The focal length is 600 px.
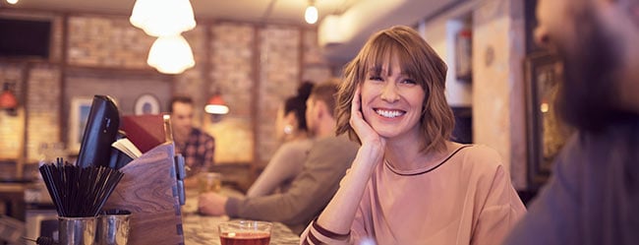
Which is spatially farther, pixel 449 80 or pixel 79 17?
pixel 79 17

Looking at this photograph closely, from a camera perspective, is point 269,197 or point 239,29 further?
point 239,29

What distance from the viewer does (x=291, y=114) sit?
11.5ft

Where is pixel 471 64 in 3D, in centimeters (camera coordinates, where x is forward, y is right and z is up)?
(554, 141, 54)

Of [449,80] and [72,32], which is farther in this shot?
[72,32]

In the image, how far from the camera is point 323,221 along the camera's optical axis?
1509 millimetres

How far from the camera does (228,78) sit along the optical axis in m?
7.90

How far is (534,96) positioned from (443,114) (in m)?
2.91

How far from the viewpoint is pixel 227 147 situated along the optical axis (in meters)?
7.79

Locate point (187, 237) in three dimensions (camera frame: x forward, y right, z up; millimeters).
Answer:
(1961, -435, -378)

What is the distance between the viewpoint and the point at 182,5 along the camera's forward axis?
2.85m

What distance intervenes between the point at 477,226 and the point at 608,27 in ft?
3.26

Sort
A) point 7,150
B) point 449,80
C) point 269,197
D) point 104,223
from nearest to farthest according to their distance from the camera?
point 104,223, point 269,197, point 449,80, point 7,150

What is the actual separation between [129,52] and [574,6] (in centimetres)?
756

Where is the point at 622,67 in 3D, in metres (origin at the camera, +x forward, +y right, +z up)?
(0.60, 0.30, 0.06)

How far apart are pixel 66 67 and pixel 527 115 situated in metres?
5.58

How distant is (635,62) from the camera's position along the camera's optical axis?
59cm

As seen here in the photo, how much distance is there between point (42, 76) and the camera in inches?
290

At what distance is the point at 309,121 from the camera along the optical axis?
3.11 m

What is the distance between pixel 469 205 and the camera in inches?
60.1

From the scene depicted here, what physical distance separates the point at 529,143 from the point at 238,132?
14.3 ft

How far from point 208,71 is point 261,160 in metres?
1.36

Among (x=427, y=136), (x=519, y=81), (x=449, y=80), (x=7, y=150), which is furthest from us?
(x=7, y=150)
